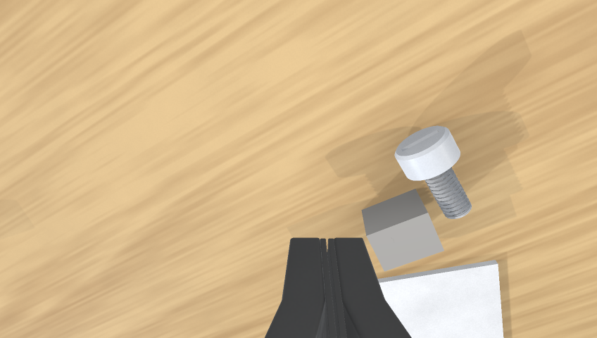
(1) Gripper aimed at the bolt, within 4cm? (yes/no)
Solution: No.
(2) How far would my fingertips travel in a straight line to get to the tile located at 448,301 in cm?
Solution: Roughly 17.0cm.
(3) Are my finger tips less than 61cm off from the surface at 96,317? (yes/no)
Solution: Yes.
(4) Forward distance along the gripper's pointing direction, fingertips to the bolt in cm?
Solution: Roughly 7.1cm.
(5) Please say if the block located at 400,230 is on the left or right of the tool.
Solution: Right.
(6) how much left or right till im lined up with the surface at 263,120
[cm]
Solution: Left: 2.8cm.
(7) Does the TCP fall short of the block located at 400,230 after 3cm along its heading? (yes/no)
Solution: Yes.
(8) Estimate the straight-line distance from the gripper tips to the surface at 148,68. [cm]
Solution: Roughly 15.3cm.
